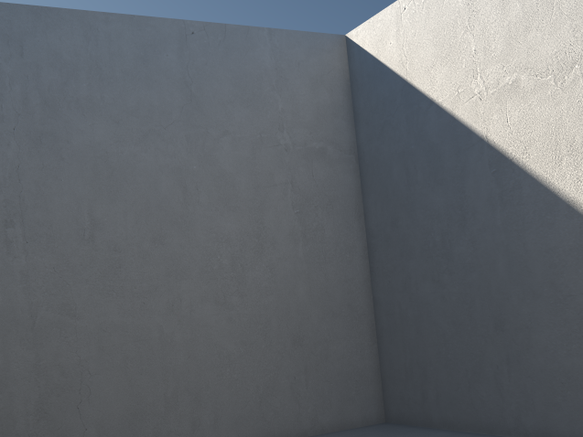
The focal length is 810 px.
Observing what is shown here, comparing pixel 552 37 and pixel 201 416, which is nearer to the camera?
pixel 552 37

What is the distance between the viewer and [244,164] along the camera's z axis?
5.33 m

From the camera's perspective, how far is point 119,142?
4.96 m

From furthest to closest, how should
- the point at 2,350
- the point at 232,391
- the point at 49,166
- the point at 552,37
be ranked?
the point at 232,391 → the point at 49,166 → the point at 2,350 → the point at 552,37

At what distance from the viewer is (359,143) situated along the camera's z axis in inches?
226

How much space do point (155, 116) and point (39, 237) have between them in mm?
1044

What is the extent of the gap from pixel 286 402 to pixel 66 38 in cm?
262

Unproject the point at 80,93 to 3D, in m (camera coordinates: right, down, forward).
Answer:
(-1.25, -0.74, 4.89)

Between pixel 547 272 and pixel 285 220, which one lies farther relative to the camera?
pixel 285 220

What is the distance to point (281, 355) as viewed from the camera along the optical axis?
5240 millimetres

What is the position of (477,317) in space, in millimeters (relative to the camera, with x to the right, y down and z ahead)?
(1087, 580, 4689)

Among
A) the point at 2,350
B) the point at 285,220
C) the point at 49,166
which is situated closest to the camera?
the point at 2,350

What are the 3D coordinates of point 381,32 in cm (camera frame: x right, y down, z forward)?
(60, -123, 548)

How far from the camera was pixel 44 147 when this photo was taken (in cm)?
474

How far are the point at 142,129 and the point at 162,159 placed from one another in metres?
0.22

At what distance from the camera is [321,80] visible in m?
5.71

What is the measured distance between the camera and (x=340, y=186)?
565 centimetres

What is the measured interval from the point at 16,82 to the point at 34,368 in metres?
1.64

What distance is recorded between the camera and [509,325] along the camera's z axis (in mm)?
4455

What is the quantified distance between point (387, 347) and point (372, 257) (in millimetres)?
639

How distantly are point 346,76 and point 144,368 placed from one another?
8.21ft

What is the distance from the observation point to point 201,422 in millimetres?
4916

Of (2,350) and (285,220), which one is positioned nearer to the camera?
(2,350)
